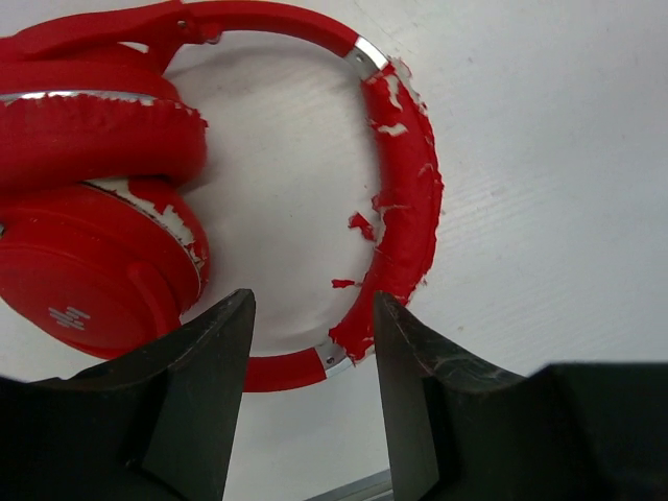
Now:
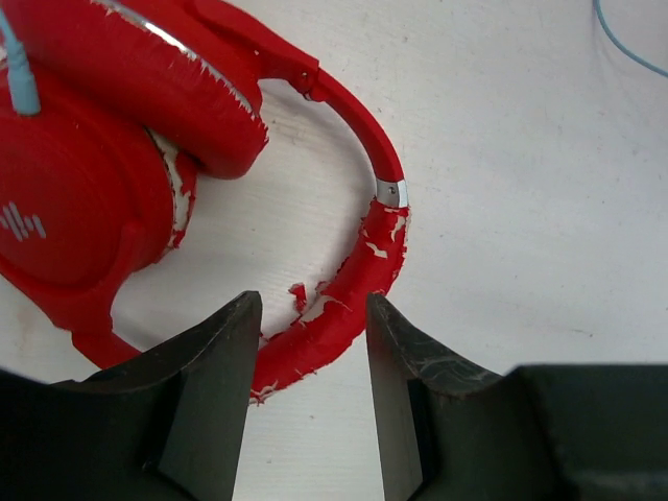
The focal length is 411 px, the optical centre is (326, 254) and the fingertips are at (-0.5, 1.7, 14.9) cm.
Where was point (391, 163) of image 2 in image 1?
[335, 32]
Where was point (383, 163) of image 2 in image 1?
[331, 39]
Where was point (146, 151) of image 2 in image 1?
[99, 200]
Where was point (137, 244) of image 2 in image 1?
[153, 279]
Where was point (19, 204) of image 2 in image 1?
[53, 305]
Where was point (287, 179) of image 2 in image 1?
[270, 129]
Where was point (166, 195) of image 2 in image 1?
[147, 223]
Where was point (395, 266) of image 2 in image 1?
[422, 130]
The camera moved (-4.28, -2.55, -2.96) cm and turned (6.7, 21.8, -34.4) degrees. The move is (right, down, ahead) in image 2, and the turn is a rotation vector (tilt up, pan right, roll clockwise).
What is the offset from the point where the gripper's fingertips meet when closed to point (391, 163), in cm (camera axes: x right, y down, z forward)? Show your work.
Match in image 1: (335, 32)
Lens distortion: small
Without the rotation = (335, 32) rotated by (-6.7, -21.8, 34.4) degrees = (295, 84)
Disparity in x = 295 − 391 = -96 px
Pixels from centre = 295 − 326 = -31 px
Depth = (focal length × move right − pixels from centre × move ahead) / disparity = (411 × (-4.28) − (-31) × (-2.96)) / (-96) = (-1759.08 − 91.76) / (-96) = -1850.84 / (-96) = 19.3 cm
Right of the camera = (x − centre x) × depth / focal length = (391 − 326) × 19.3 / 411 = 3.1 cm
Down from the camera = (y − centre y) × depth / focal length = (163 − 254) × 19.3 / 411 = -4.3 cm
From the fingertips = (right, down, depth) − fingertips = (3.1, -4.3, 19.3) − (-0.5, 1.7, 14.9) = (3.6, -6.0, 4.4) cm
Would closing now pinch that exact spot? no
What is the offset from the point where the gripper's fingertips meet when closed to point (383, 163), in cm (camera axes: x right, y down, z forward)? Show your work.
Match in image 1: (331, 39)
Lens distortion: small
Without the rotation = (331, 39) rotated by (-6.7, -21.8, 34.4) degrees = (288, 86)
Disparity in x = 288 − 383 = -95 px
Pixels from centre = 288 − 326 = -38 px
Depth = (focal length × move right − pixels from centre × move ahead) / disparity = (411 × (-4.28) − (-38) × (-2.96)) / (-95) = (-1759.08 − 112.48) / (-95) = -1871.56 / (-95) = 19.7 cm
Right of the camera = (x − centre x) × depth / focal length = (383 − 326) × 19.7 / 411 = 2.7 cm
Down from the camera = (y − centre y) × depth / focal length = (163 − 254) × 19.7 / 411 = -4.4 cm
From the fingertips = (right, down, depth) − fingertips = (2.7, -4.4, 19.7) − (-0.5, 1.7, 14.9) = (3.2, -6.1, 4.8) cm
Would closing now pinch that exact spot? no
